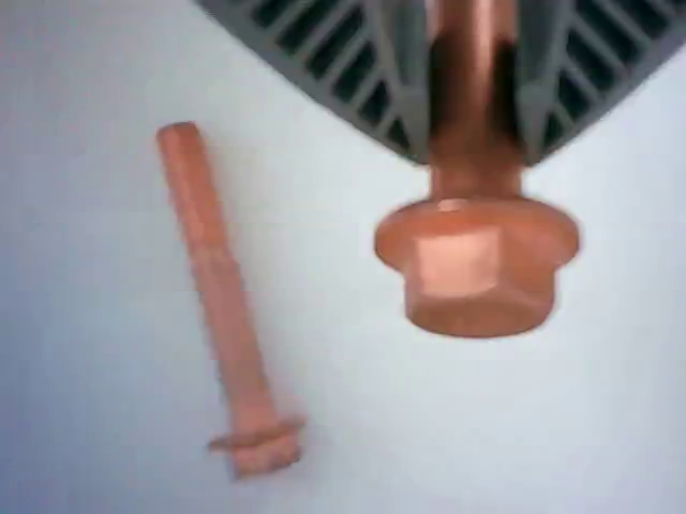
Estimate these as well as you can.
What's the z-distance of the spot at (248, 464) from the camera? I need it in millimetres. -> 199mm
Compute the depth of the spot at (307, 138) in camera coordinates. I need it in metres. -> 0.208m
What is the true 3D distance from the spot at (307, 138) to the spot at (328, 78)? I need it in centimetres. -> 13.8cm
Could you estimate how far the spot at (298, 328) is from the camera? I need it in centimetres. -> 21.0cm
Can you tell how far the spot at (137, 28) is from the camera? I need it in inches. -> 7.8in
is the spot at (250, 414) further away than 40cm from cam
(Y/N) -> N
